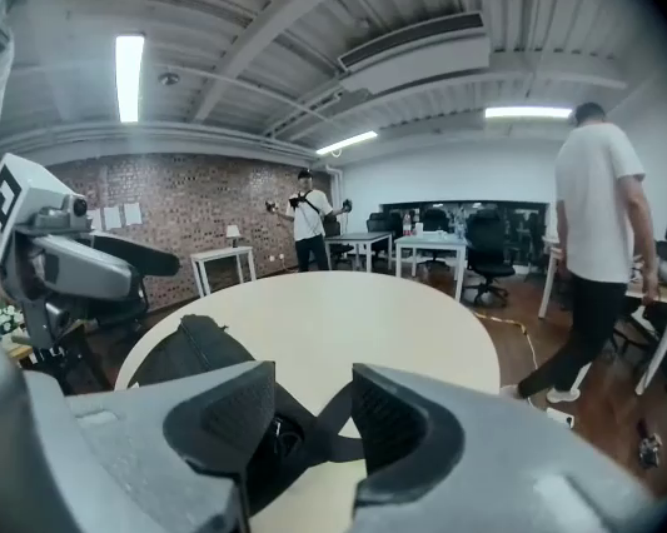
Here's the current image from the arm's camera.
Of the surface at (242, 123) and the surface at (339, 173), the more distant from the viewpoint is the surface at (339, 173).
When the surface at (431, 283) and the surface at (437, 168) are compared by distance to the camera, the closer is the surface at (431, 283).
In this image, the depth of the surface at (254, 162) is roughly three hundred six centimetres.
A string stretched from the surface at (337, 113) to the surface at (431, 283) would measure two hundred ninety centimetres.
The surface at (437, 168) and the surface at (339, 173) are two hundred twenty-six centimetres apart.
